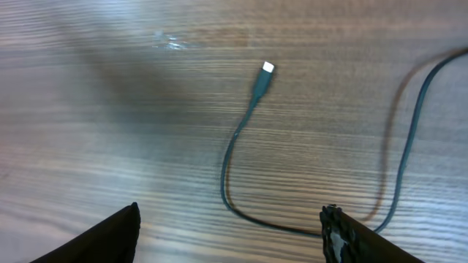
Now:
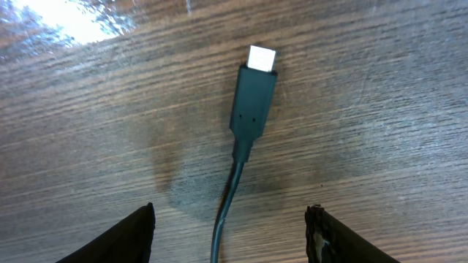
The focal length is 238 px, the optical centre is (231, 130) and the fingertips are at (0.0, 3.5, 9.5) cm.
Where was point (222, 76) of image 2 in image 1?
[253, 71]
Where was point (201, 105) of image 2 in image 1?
[243, 80]
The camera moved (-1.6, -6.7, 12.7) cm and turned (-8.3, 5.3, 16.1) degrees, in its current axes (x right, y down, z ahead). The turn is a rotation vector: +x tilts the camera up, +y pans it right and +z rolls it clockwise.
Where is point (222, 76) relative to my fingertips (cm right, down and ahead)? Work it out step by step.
Match in image 1: (253, 71)
Lens distortion: small
With the camera's turn undone = (253, 71) rotated by (8.3, -5.3, -16.1) degrees = (209, 32)
Parallax in y = 32 − 76 = -44 px
Pixels from centre = 32 − 130 = -98 px
Depth = (focal length × move down − pixels from centre × move ahead) / parallax = (238 × (-6.7) − (-98) × 12.7) / (-44) = (-1594.6 − (-1244.6)) / (-44) = -350 / (-44) = 8.0 cm
Right of the camera = (x − centre x) × depth / focal length = (222 − 231) × 8.0 / 238 = -0.3 cm
Down from the camera = (y − centre y) × depth / focal length = (76 − 130) × 8.0 / 238 = -1.8 cm
From the fingertips = (right, down, depth) − fingertips = (-0.3, -1.8, 8.0) − (0.0, 3.5, 9.5) = (-0.3, -5.3, -1.5) cm
Would closing now pinch that exact spot? no
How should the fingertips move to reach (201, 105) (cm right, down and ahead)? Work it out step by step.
Match in image 1: (243, 80)
Lens distortion: small
With the camera's turn undone = (243, 80) rotated by (8.3, -5.3, -16.1) degrees = (201, 45)
Parallax in y = 45 − 105 = -60 px
Pixels from centre = 45 − 130 = -85 px
Depth = (focal length × move down − pixels from centre × move ahead) / parallax = (238 × (-6.7) − (-85) × 12.7) / (-60) = (-1594.6 − (-1079.5)) / (-60) = -515.1 / (-60) = 8.6 cm
Right of the camera = (x − centre x) × depth / focal length = (201 − 231) × 8.6 / 238 = -1.1 cm
Down from the camera = (y − centre y) × depth / focal length = (105 − 130) × 8.6 / 238 = -0.9 cm
From the fingertips = (right, down, depth) − fingertips = (-1.1, -0.9, 8.6) − (0.0, 3.5, 9.5) = (-1.1, -4.4, -0.9) cm
Would closing now pinch that exact spot? no
